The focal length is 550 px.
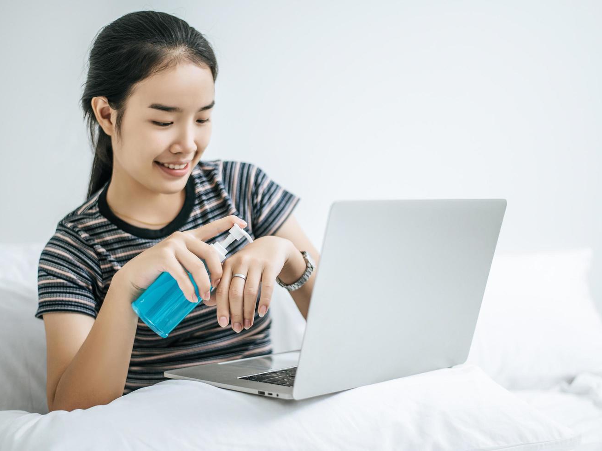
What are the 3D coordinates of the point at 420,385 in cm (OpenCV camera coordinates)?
(15, 21, 72)

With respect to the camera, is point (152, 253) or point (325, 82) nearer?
point (152, 253)

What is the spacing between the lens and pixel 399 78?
1.74m

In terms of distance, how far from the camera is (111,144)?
1102 mm

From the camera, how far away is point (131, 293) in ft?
2.40

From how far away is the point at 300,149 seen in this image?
172cm

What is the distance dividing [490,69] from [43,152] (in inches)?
52.3

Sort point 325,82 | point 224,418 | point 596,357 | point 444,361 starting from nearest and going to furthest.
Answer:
point 224,418
point 444,361
point 596,357
point 325,82

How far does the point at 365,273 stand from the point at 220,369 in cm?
34

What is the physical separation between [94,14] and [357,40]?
767mm

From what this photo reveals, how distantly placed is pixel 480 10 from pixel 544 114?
383 mm

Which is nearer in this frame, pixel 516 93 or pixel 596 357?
pixel 596 357

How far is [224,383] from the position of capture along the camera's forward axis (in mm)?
702

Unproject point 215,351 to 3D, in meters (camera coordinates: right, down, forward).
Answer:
(-0.16, 0.24, 1.05)

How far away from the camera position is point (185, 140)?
892 mm

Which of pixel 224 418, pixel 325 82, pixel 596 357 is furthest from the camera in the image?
pixel 325 82

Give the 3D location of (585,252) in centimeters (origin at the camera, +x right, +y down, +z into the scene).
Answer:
(77, 7, 152)

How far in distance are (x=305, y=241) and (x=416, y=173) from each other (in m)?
0.75

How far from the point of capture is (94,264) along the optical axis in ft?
3.15

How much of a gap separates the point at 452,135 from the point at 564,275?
55 cm

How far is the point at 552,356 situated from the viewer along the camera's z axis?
4.31ft

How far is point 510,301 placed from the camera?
4.56 feet
